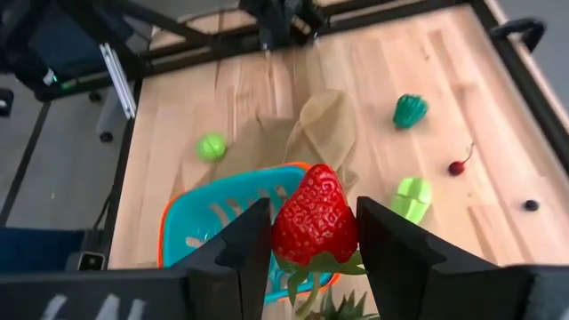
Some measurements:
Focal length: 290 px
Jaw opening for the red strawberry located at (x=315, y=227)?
2.6 cm.

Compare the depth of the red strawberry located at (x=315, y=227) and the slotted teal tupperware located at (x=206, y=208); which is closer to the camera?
The red strawberry.

